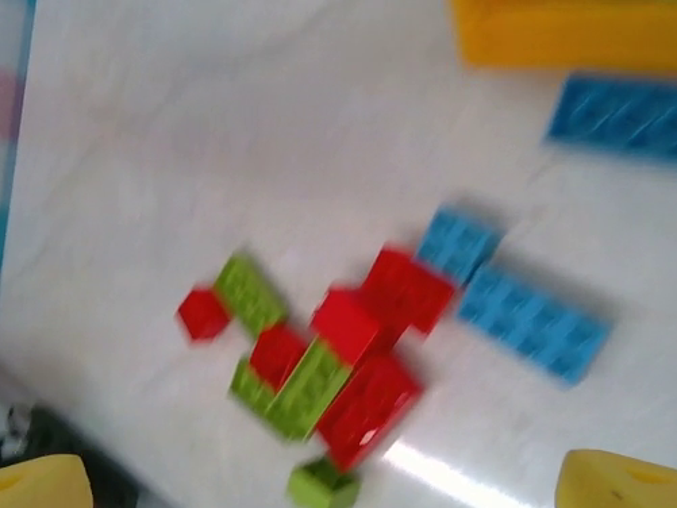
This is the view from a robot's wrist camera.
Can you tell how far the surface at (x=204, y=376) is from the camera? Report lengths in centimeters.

40.8 centimeters.

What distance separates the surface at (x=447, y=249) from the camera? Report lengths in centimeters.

27.6 centimeters.

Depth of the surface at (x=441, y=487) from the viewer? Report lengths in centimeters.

28.9 centimeters.

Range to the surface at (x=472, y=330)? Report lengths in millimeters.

285 millimeters.

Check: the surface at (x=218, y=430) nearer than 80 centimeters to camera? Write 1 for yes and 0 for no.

1

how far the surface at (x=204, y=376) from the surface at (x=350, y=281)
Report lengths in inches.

6.2 inches.

